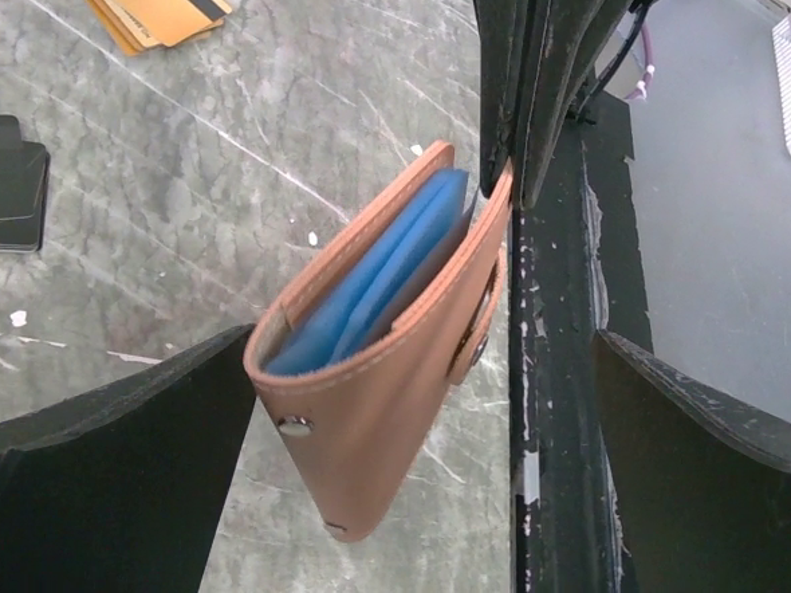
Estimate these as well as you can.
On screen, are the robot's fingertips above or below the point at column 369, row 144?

below

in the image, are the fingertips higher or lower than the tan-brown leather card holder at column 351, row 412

higher

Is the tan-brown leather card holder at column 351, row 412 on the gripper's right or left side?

left

